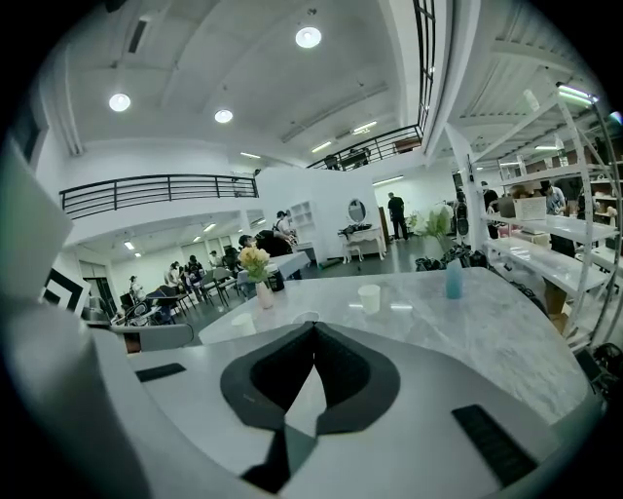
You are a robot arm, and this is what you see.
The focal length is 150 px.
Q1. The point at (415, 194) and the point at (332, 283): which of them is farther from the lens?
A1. the point at (415, 194)

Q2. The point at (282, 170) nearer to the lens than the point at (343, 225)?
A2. no

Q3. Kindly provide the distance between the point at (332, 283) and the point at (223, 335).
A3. approximately 0.57 m

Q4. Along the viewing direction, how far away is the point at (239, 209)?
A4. approximately 4.69 m

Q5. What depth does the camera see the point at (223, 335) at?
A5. approximately 0.48 m

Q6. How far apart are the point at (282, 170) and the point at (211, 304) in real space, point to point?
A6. approximately 4.54 m

